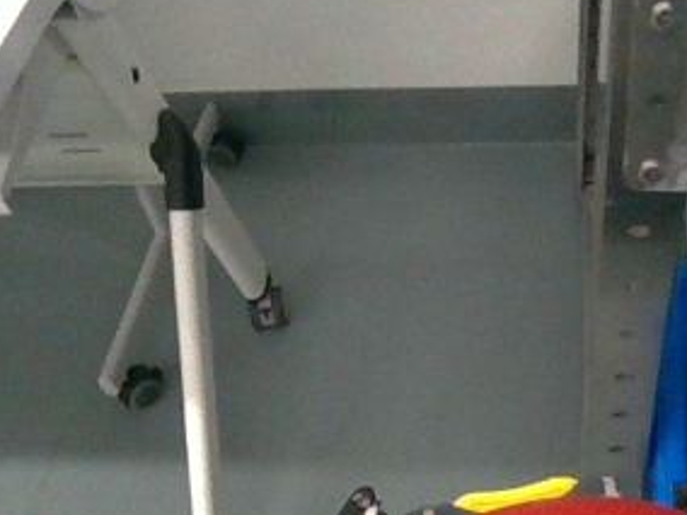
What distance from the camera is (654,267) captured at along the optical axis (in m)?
0.582

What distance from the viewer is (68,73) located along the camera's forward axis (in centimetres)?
92.1

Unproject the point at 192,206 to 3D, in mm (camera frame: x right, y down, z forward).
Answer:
(-149, -50, 1001)

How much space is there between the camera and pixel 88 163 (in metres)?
1.093

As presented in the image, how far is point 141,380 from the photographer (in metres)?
1.286

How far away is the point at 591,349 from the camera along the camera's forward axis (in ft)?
2.147

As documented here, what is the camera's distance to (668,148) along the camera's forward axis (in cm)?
50.6

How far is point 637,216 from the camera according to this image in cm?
55.2

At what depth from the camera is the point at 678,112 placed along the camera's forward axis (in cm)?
48.8

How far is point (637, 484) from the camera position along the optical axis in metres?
0.761
